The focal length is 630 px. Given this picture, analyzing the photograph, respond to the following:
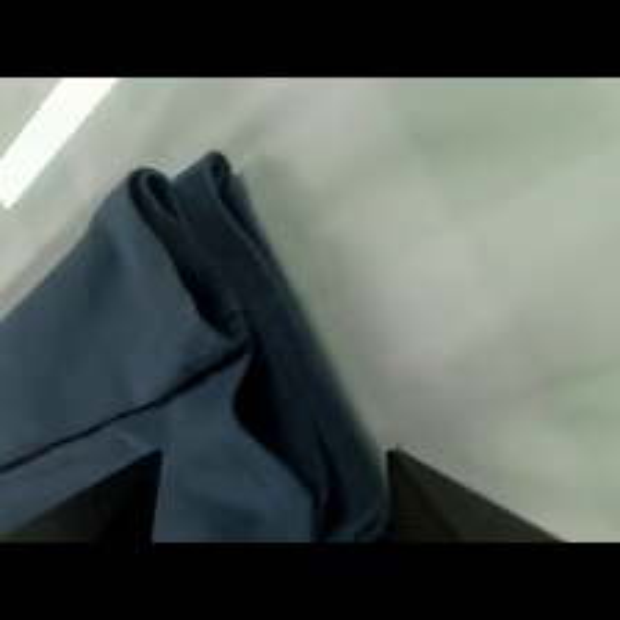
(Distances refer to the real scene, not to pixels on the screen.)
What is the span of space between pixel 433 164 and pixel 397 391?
5.9 centimetres

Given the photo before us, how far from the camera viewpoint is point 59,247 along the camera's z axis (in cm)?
25.0

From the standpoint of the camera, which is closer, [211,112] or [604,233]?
[604,233]

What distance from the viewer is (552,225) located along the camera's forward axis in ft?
0.46

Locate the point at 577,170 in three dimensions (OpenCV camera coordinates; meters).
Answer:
(0.066, -0.038, 0.136)

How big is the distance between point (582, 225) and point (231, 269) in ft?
0.32

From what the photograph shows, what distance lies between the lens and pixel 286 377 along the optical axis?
18.9 centimetres

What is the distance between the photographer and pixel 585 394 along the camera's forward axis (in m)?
0.14

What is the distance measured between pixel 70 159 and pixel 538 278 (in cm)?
16.9

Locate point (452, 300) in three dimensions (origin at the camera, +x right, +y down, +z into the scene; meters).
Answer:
(0.045, -0.011, 0.157)

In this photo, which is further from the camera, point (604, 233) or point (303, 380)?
point (303, 380)

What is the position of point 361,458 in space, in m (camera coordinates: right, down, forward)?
(0.027, 0.033, 0.184)

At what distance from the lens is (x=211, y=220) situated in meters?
0.19

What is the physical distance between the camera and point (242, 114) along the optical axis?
7.27 inches

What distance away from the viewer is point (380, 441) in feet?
0.59

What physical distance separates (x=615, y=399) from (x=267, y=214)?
0.338 ft

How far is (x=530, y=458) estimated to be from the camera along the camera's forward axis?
0.499 feet

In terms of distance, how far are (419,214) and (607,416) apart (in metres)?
0.06

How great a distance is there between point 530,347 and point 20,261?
20.5cm

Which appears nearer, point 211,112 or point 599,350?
point 599,350

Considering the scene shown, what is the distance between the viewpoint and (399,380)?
0.17 metres
